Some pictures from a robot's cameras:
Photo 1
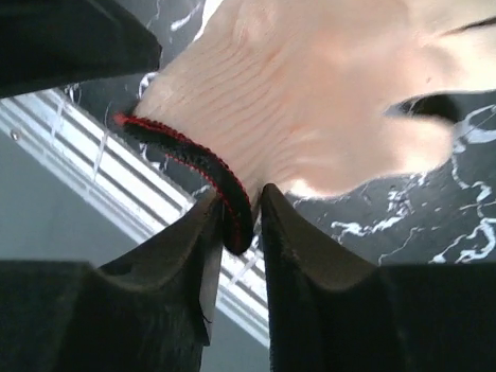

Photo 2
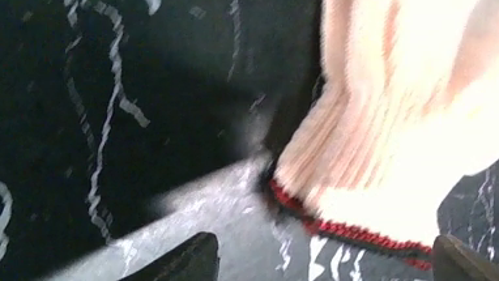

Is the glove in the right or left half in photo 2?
right

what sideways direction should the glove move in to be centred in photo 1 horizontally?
left

